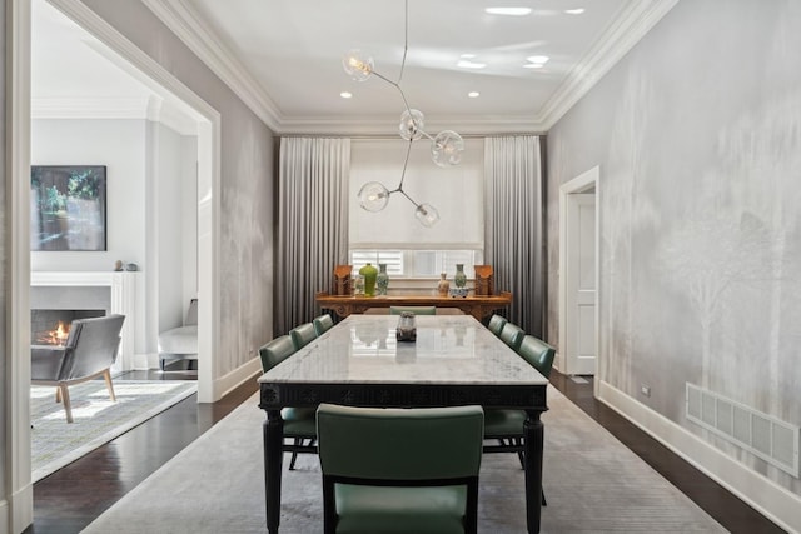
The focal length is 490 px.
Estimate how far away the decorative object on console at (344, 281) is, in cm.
562.9
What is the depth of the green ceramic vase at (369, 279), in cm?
555.1
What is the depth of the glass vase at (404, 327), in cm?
258.6
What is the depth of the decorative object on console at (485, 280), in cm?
563.7
